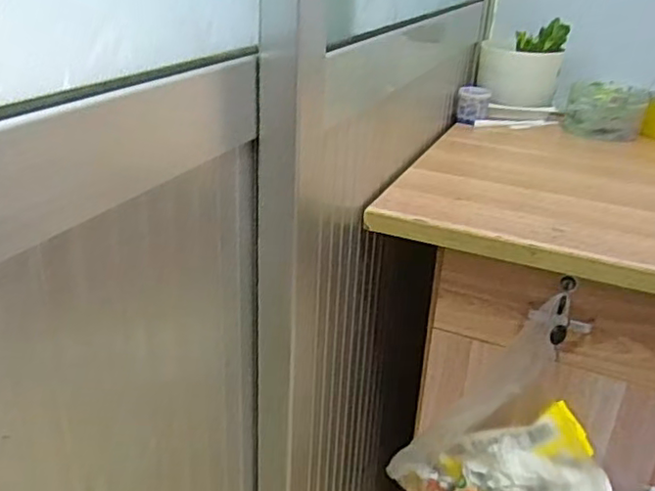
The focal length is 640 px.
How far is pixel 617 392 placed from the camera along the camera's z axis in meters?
0.70

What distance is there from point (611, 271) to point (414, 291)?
0.38 m

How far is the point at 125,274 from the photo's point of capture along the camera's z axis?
415 millimetres

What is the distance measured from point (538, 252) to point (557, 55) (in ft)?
1.79

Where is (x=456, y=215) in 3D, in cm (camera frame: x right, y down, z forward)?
(14.3, -3.3, 71.2)

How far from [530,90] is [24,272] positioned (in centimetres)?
92.3

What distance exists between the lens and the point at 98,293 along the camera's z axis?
392 mm

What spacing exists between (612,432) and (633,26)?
0.79 metres

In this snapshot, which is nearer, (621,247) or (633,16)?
(621,247)

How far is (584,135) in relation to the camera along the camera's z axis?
1015 millimetres

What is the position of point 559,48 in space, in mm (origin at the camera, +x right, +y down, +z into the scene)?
(378, -321, 1048)

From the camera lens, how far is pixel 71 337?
0.38m

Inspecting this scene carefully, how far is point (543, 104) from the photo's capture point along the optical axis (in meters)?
1.06

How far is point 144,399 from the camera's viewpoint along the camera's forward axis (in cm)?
46.0

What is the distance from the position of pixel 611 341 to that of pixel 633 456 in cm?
15.0

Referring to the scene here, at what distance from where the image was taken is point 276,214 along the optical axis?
0.54 m

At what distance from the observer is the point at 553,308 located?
2.213 ft

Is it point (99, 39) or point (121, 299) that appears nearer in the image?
point (99, 39)

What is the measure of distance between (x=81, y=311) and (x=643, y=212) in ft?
2.10

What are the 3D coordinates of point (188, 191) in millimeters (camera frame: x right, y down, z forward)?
(-99, -39, 458)

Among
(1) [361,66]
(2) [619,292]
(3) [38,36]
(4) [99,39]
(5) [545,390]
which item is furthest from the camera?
(5) [545,390]

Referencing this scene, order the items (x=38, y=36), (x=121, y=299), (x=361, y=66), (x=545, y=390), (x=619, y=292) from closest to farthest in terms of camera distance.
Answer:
1. (x=38, y=36)
2. (x=121, y=299)
3. (x=361, y=66)
4. (x=619, y=292)
5. (x=545, y=390)

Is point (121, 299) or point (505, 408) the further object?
point (505, 408)
